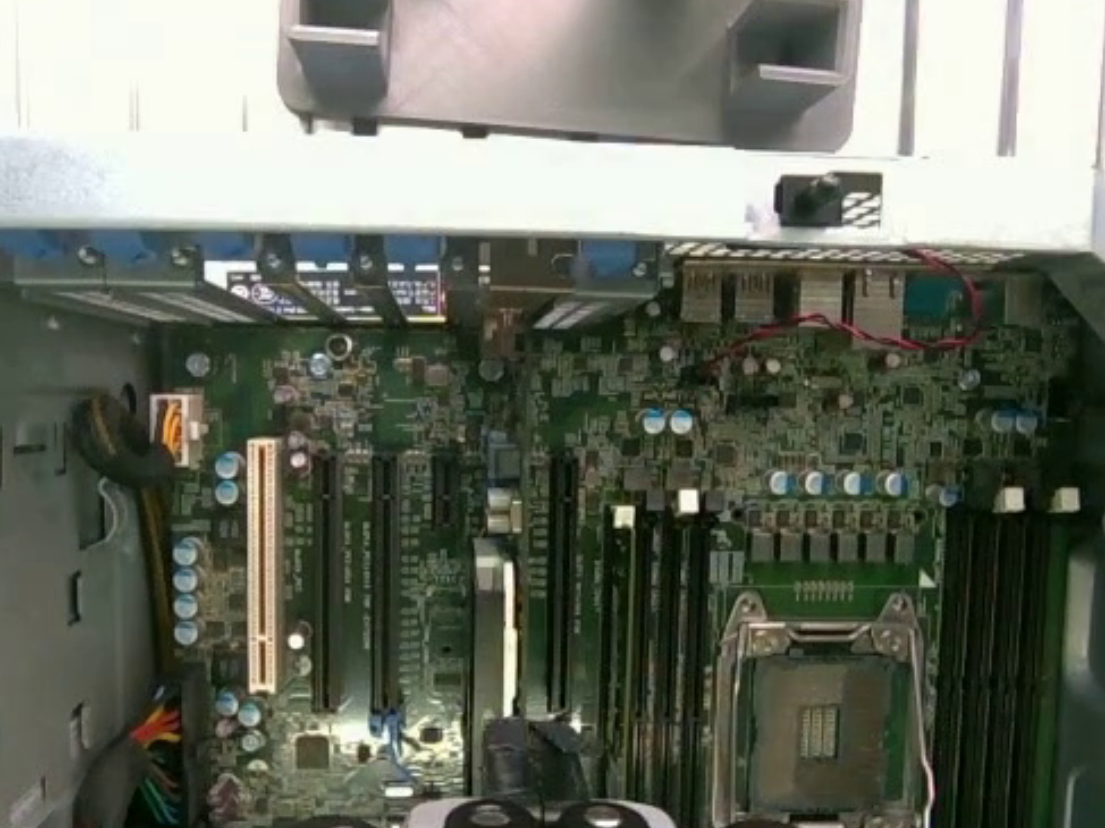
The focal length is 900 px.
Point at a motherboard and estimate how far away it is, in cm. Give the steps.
Position in the image: (650, 531)
Endpoints: (172, 546), (1048, 552)
Apparent span = sqrt((1048 - 172)^2 + (552 - 546)^2) = 876 px
True span ≈ 30.9 cm
Depth = focal length * true span / apparent span = 900 * 30.9 / 876 = 31.7 cm
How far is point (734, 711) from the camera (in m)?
0.319
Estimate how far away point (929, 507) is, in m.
0.320
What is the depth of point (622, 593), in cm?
30.8
